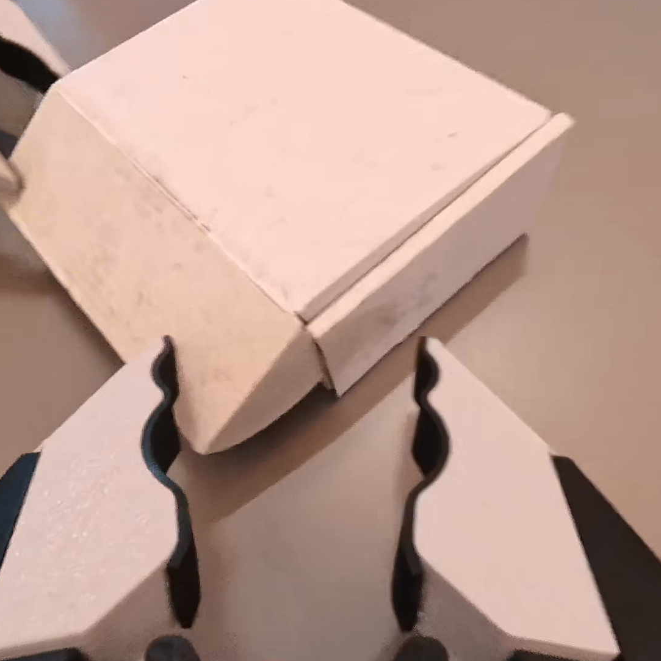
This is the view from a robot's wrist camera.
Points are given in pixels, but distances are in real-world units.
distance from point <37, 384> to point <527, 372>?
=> I'd say 20.2 cm.
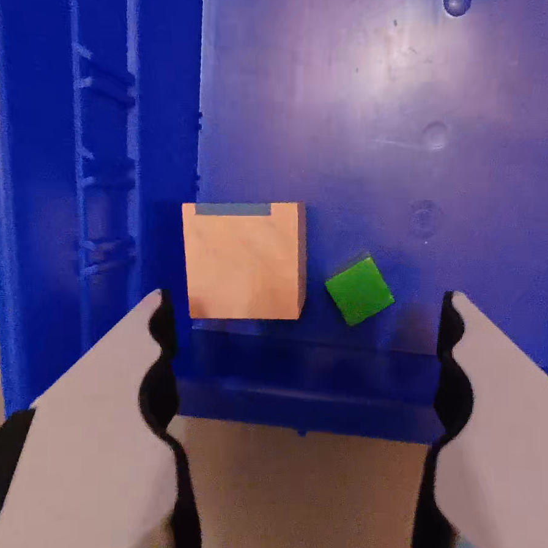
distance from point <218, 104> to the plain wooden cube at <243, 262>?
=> I'd say 7.2 cm.
